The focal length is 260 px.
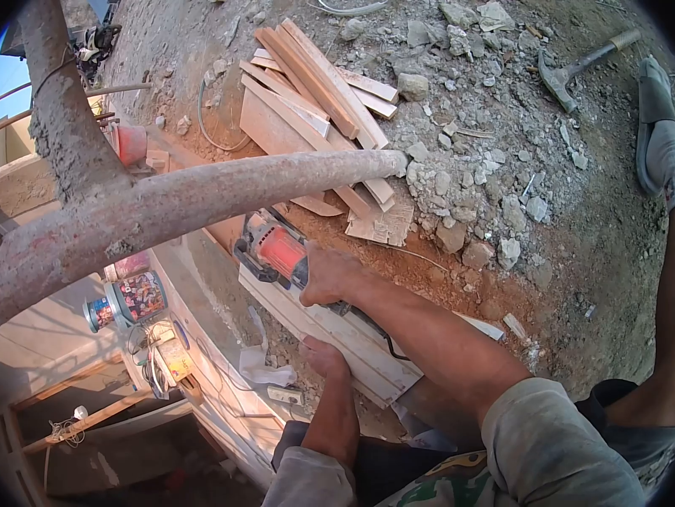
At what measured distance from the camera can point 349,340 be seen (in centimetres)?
49.0

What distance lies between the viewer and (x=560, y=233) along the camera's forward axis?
1.014ft

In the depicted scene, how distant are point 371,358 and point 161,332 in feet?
5.685

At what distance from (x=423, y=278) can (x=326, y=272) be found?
228 mm

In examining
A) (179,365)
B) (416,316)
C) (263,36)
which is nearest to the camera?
(416,316)

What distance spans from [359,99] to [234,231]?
44.5 cm

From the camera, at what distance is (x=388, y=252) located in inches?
20.08

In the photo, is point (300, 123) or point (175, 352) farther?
point (175, 352)

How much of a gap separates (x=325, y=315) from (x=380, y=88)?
442mm

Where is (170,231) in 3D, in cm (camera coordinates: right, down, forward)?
(-9.5, -1.3, 12.6)

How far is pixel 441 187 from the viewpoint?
1.243ft

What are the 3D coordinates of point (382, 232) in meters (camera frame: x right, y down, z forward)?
(0.080, -0.037, 0.455)

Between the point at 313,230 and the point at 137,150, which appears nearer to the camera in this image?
the point at 313,230

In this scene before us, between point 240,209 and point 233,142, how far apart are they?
0.730m

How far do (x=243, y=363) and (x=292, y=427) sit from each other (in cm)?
53.1

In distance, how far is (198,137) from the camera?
88.7cm

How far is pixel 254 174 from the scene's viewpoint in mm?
169

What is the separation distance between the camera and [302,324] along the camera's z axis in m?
0.560

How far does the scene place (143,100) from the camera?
1.204m

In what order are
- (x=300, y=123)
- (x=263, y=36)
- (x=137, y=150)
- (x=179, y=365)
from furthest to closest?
(x=179, y=365) → (x=137, y=150) → (x=263, y=36) → (x=300, y=123)

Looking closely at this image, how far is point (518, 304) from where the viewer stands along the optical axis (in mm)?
385

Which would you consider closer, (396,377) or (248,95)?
(396,377)

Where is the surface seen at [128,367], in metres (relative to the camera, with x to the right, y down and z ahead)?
(-1.804, 0.969, 1.534)
